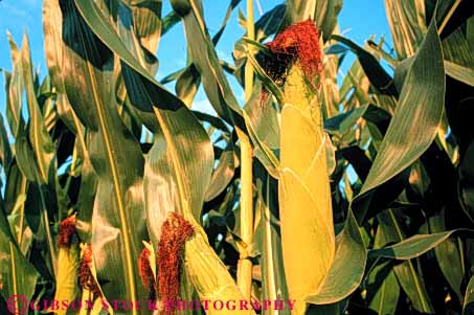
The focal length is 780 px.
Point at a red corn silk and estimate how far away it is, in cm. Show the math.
Pixel: (171, 259)
Edge pixels: (164, 313), (176, 214)
Apparent size = √((176 - 164)² + (313 - 214)²) = 100 px
True size ≈ 9.7 cm
Distance from the camera = focal length · true size / apparent size = 780 · 9.7 / 100 = 75.7 cm
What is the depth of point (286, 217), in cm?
72.6
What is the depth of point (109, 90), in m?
0.90
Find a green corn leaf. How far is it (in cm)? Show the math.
Pixel: (405, 115)
Edge pixels: (363, 220), (434, 25)
Apparent size = √((434 - 363)² + (220 - 25)²) = 208 px
True size ≈ 19.6 cm
Distance from the camera = focal length · true size / apparent size = 780 · 19.6 / 208 = 73.5 cm
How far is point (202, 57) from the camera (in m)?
0.86
